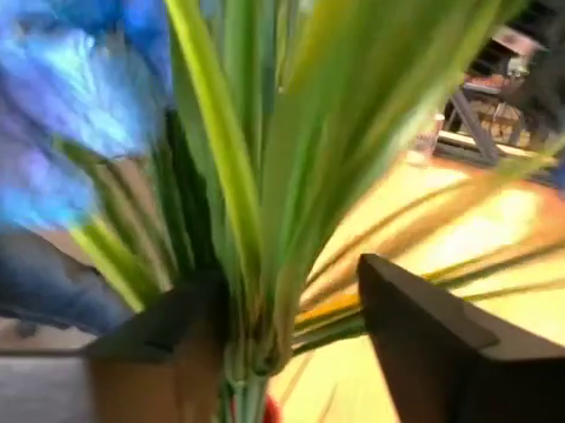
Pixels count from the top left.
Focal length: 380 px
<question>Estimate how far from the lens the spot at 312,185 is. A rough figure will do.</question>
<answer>~88 millimetres</answer>
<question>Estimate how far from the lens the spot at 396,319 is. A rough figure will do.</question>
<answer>~83 millimetres</answer>
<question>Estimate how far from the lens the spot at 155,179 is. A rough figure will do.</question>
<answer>~94 millimetres</answer>
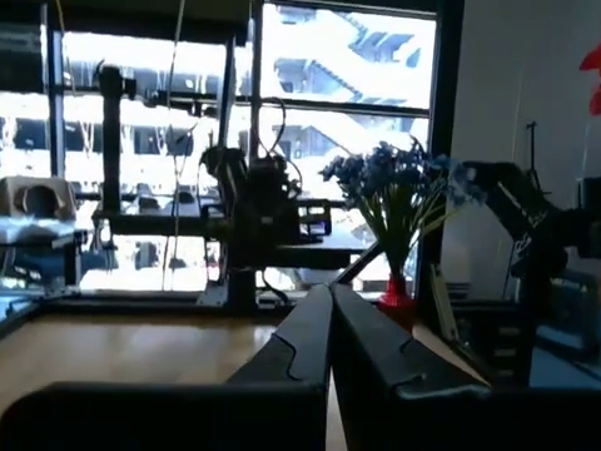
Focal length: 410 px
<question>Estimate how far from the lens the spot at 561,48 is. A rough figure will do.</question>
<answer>~3189 millimetres</answer>
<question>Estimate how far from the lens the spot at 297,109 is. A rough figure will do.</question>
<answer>~3427 millimetres</answer>
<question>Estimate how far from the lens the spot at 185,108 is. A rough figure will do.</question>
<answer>~1343 millimetres</answer>
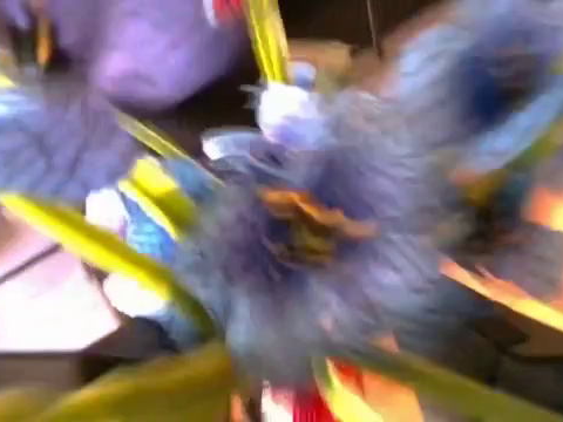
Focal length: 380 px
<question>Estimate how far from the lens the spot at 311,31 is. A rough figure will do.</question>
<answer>~470 millimetres</answer>
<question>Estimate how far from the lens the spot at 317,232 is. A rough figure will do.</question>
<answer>~84 millimetres</answer>
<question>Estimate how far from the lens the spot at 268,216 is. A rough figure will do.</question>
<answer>~85 millimetres</answer>
